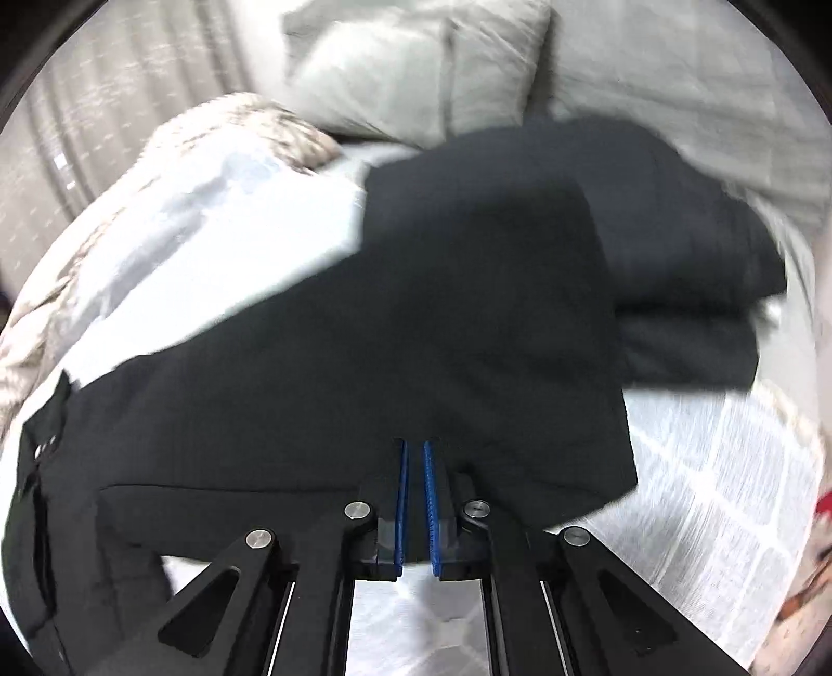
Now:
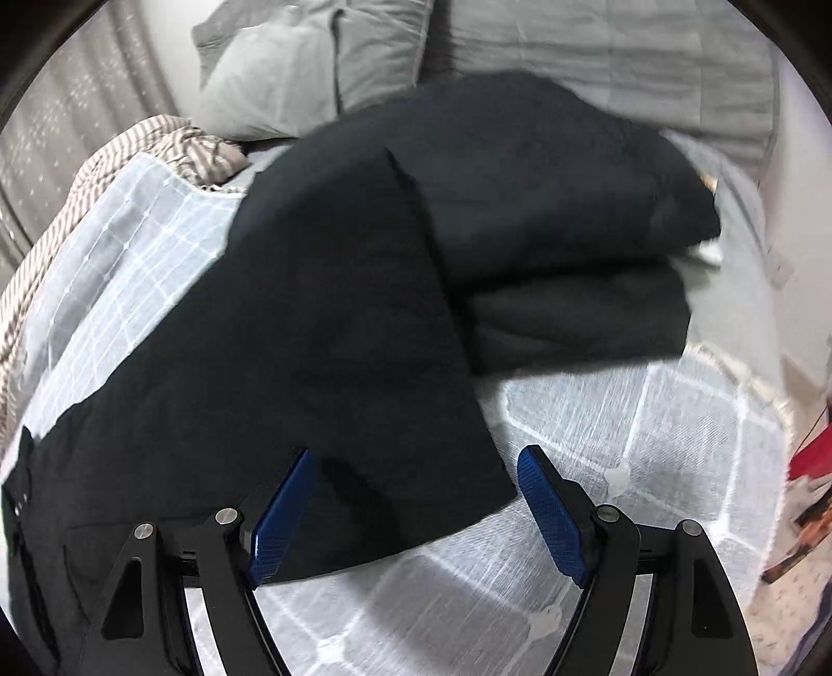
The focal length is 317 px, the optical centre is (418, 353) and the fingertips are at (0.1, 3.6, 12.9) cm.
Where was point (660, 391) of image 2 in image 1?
[733, 418]
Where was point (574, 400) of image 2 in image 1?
[674, 415]
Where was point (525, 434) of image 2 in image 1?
[639, 437]
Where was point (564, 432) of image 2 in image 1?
[668, 440]
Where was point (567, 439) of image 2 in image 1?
[670, 446]
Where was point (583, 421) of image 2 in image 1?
[681, 434]
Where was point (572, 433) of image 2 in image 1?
[673, 442]
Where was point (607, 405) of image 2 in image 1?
[696, 423]
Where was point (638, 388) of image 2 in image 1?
[718, 413]
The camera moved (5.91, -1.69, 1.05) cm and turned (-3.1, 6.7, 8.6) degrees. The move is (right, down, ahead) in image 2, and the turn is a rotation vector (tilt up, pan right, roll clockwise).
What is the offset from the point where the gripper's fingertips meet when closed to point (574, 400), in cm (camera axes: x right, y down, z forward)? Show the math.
Match in image 1: (674, 415)
Lens distortion: too large to triangulate
Depth by eye: about 14.7 cm
Right of the camera: about 8.0 cm
Down from the camera: about 2.4 cm
From the fingertips = (right, down, depth) - fingertips = (8.0, 2.4, 14.7) - (0.1, 3.6, 12.9) = (7.9, -1.2, 1.8) cm
Would closing now pinch that exact spot? no
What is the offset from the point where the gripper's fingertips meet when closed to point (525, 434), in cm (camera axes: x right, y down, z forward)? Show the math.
Match in image 1: (639, 437)
Lens distortion: too large to triangulate
Depth by eye: about 14.3 cm
Right of the camera: about 5.2 cm
Down from the camera: about 3.9 cm
From the fingertips = (right, down, depth) - fingertips = (5.2, 3.9, 14.3) - (0.1, 3.6, 12.9) = (5.1, 0.3, 1.4) cm
Would closing now pinch that exact spot? no
